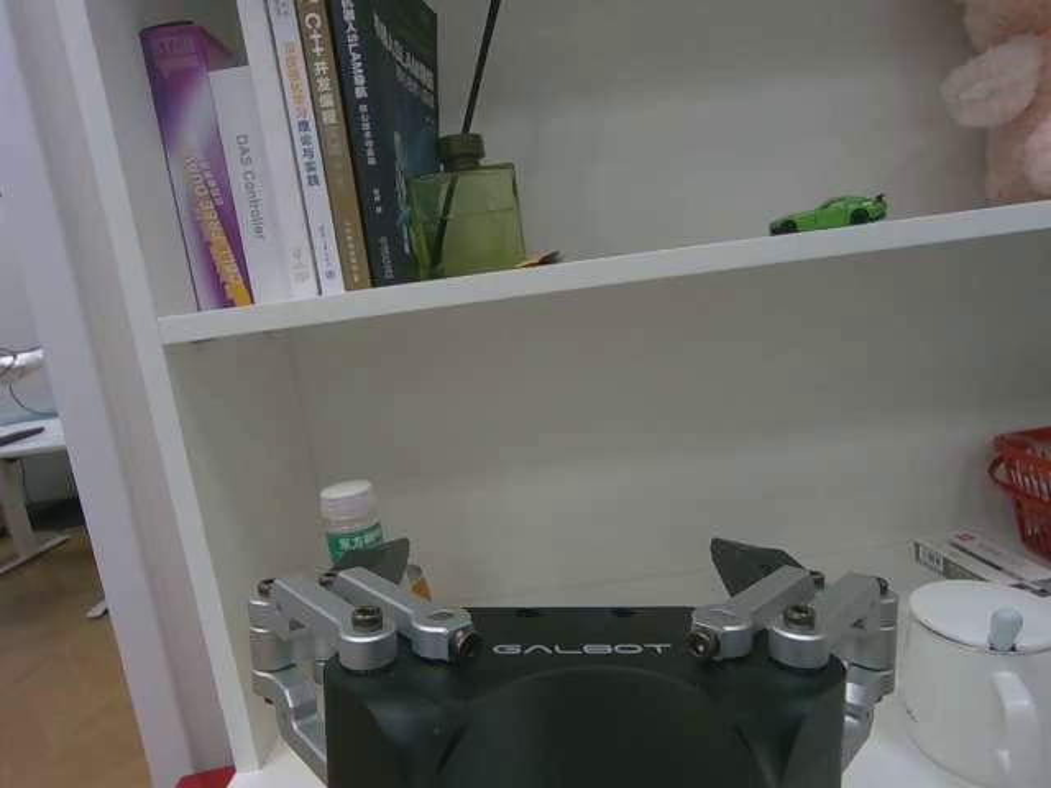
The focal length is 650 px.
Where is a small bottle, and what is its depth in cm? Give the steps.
Position in the image: (348, 501)
Opposite edges: (323, 526), (378, 515)
Apparent span = sqrt((378 - 323)^2 + (526 - 515)^2) = 56 px
Physical span: about 4.0 cm
Distance = focal length * physical span / apparent span = 650 * 4.0 / 56 = 46.4 cm
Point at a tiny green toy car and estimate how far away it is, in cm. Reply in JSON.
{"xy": [841, 212], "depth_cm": 47.2}
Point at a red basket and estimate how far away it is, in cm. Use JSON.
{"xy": [1020, 468], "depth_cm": 62.6}
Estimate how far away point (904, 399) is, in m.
0.688
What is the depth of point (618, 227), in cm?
65.4
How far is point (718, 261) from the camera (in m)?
0.426
